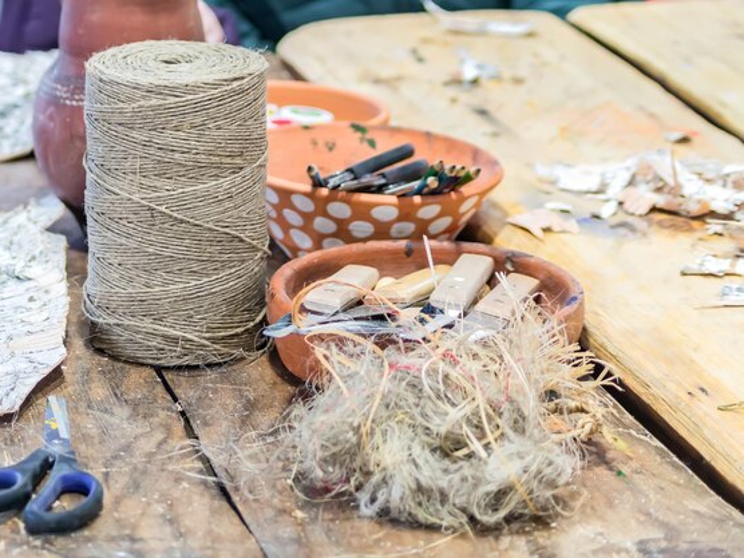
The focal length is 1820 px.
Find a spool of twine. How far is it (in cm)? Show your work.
Location: (177, 201)
Edges: (174, 364), (177, 43)
Size in the image = sqrt((177 - 174)^2 + (364 - 43)^2) = 321 px
True size: about 22.1 cm
Distance = focal length * true size / size in the image = 1820 * 22.1 / 321 = 125.3 cm
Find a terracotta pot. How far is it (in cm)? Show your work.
Location: (402, 265)
Edges: (268, 295), (568, 273)
Size in the image = sqrt((568 - 268)^2 + (295 - 273)^2) = 301 px
True size: about 21.5 cm
Distance = focal length * true size / size in the image = 1820 * 21.5 / 301 = 130.0 cm
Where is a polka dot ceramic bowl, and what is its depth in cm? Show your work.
Location: (364, 212)
Edges: (265, 190), (498, 182)
Size in the image = sqrt((498 - 265)^2 + (190 - 182)^2) = 233 px
True size: about 17.8 cm
Distance = focal length * true size / size in the image = 1820 * 17.8 / 233 = 139.0 cm
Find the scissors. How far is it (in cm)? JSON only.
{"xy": [28, 478], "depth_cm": 110.8}
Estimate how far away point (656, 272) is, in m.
1.408
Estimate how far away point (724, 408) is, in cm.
122.4
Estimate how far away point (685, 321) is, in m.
1.329
